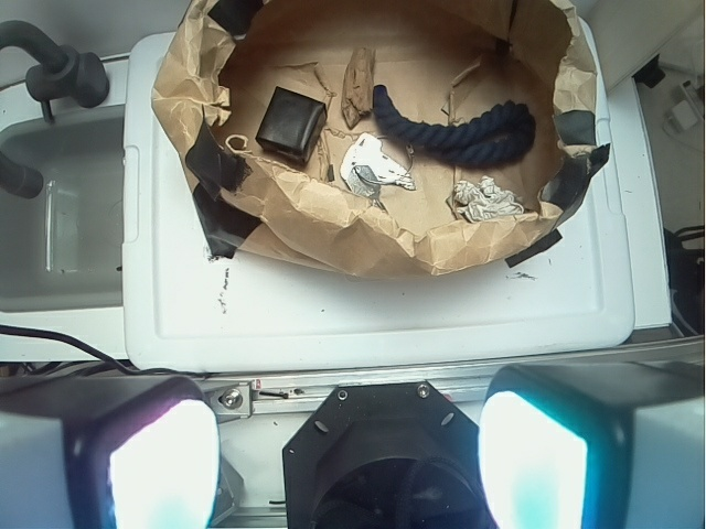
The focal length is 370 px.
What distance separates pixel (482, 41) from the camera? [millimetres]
258
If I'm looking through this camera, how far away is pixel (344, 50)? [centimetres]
27.9
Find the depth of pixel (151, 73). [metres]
0.301
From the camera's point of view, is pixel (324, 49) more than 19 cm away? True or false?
True.
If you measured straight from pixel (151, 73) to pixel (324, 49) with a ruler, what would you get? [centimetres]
15.2
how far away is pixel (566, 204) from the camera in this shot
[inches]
6.6
